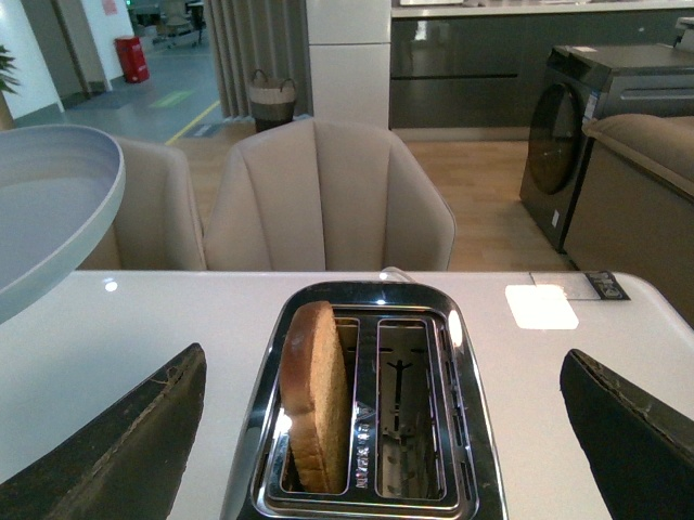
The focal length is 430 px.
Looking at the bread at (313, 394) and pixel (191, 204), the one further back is pixel (191, 204).
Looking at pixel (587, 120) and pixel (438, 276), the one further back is pixel (587, 120).
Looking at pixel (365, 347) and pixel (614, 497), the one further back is pixel (365, 347).
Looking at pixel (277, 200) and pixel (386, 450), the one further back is pixel (277, 200).
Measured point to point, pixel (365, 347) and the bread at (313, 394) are 78 mm apart.
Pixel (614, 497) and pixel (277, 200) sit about 819 mm from each other.
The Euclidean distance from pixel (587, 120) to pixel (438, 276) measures 1533 mm.
